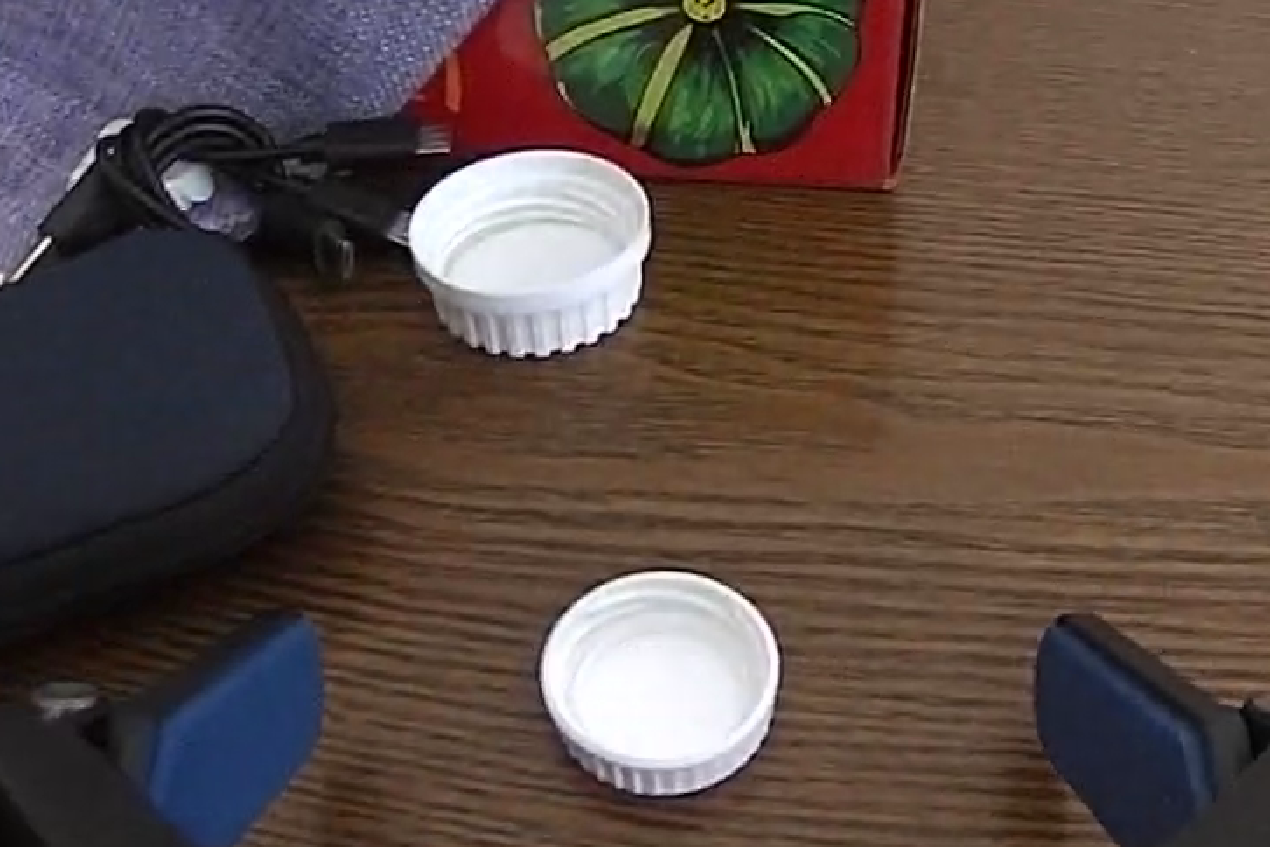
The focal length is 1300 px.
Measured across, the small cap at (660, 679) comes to 3.0 cm.
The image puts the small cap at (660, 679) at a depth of 16.3 cm.
